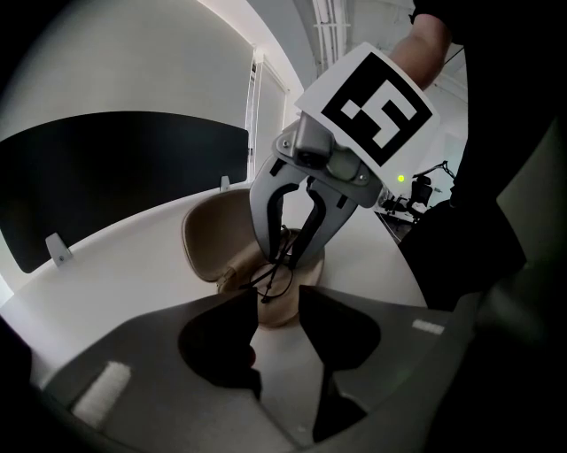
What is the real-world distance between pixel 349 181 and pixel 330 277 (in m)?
0.13

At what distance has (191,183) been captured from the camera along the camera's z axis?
0.36 metres

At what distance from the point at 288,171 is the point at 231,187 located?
1.626ft

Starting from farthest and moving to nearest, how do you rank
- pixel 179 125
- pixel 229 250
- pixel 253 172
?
pixel 253 172 > pixel 179 125 > pixel 229 250

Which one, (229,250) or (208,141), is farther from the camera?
(208,141)

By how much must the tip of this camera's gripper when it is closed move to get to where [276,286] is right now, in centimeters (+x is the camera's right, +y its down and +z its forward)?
(-1.2, 1.5, 2.9)

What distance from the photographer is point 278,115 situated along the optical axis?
1224mm

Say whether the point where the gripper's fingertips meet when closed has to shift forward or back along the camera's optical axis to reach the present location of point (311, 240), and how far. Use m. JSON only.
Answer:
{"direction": "forward", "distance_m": 0.032}

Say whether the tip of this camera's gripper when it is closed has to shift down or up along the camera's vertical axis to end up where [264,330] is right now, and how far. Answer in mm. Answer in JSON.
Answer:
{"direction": "down", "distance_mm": 45}

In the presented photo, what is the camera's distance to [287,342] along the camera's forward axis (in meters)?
0.10

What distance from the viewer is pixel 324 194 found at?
0.13m

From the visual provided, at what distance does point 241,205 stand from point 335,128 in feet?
0.41

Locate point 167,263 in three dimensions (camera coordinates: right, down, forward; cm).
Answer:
(-16.4, 5.7, 15.7)

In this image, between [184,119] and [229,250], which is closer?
[229,250]

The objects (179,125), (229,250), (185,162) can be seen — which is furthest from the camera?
(185,162)

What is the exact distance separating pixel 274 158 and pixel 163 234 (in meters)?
0.26

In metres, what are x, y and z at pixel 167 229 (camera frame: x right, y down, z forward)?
(-0.233, 0.012, 0.229)

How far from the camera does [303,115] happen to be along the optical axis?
0.303 feet

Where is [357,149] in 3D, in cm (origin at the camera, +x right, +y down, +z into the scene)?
(5.8, -5.6, 8.5)

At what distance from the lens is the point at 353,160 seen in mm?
106

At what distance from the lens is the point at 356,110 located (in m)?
0.07

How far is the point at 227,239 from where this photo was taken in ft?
0.47

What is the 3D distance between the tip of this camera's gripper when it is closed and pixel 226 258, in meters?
0.07

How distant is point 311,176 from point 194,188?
40.2cm

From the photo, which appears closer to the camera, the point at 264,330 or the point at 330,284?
the point at 264,330

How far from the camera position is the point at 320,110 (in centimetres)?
7.5

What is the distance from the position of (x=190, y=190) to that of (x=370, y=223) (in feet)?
1.85
